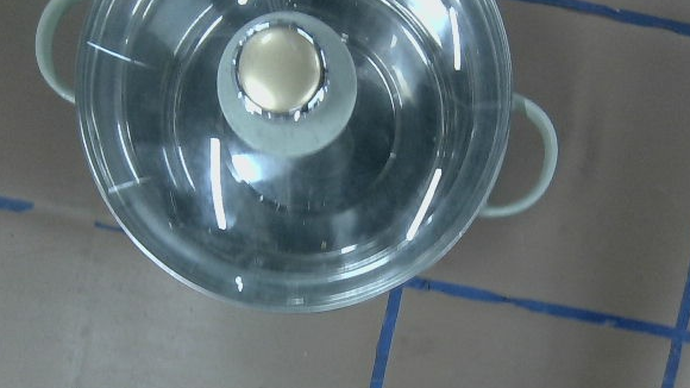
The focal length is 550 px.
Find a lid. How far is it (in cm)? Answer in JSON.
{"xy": [295, 137], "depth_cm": 27.4}
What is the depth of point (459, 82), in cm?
34.1
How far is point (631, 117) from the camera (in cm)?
44.2
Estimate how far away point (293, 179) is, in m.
0.408
